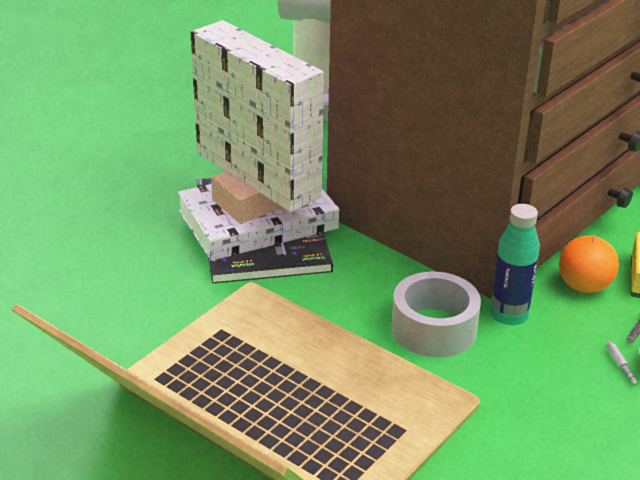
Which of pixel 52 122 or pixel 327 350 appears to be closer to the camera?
pixel 327 350

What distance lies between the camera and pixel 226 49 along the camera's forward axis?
1357mm

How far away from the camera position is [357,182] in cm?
145.8

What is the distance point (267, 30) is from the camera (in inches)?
79.06

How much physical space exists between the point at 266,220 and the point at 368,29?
0.281 m

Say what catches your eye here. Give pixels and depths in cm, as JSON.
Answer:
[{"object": "bottle", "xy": [516, 267], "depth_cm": 129.5}]

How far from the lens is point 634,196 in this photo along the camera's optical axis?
1.581 m

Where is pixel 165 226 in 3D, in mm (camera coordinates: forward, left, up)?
(1503, 207, 18)

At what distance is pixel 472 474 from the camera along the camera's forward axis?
3.770 ft

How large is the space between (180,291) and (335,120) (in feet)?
0.964

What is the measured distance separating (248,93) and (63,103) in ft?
1.742

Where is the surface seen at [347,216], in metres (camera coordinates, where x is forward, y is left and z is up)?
(1.501, -0.037, 0.031)

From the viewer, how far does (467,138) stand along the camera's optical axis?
1.298 m

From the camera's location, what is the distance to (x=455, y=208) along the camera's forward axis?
1359mm

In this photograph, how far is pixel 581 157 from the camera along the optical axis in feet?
4.510

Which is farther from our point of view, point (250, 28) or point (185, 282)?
point (250, 28)

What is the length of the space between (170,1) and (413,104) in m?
0.914

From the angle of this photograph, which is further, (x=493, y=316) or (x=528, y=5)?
(x=493, y=316)
